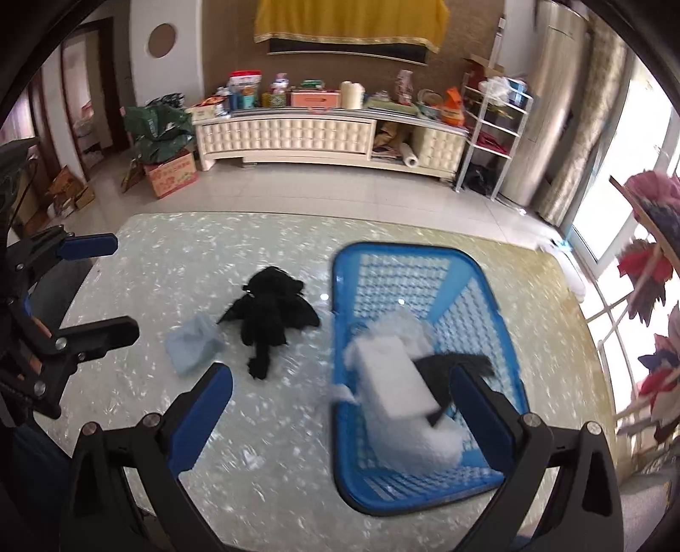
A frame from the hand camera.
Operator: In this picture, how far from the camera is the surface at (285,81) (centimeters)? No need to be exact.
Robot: 112 cm.
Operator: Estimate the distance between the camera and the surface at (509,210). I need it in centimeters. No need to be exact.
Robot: 149 cm.
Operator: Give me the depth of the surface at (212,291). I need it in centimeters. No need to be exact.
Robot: 38 cm.
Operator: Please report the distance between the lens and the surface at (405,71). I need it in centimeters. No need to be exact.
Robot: 109 cm.
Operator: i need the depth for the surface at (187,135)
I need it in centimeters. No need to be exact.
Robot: 116 cm.
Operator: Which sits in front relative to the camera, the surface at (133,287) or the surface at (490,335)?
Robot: The surface at (490,335).
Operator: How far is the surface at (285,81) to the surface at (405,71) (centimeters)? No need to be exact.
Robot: 70 cm.
